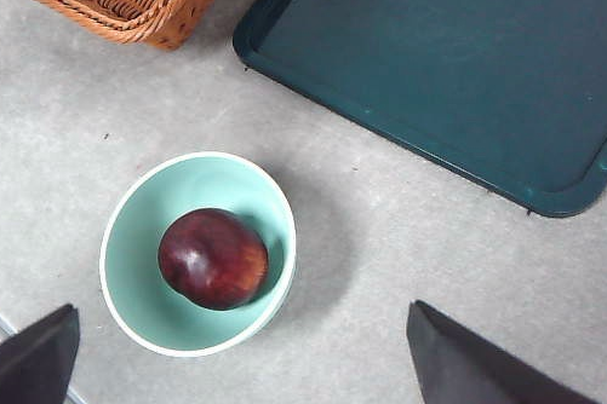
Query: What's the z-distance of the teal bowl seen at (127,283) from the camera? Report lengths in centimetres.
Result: The teal bowl seen at (127,283) sits about 33.7 cm away.
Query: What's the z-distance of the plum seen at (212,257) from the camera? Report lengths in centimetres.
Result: The plum seen at (212,257) sits about 30.4 cm away.
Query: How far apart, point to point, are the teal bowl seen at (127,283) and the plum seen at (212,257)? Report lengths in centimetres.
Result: Looks like 6.6 cm.
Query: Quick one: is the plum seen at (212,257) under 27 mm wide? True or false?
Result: False.
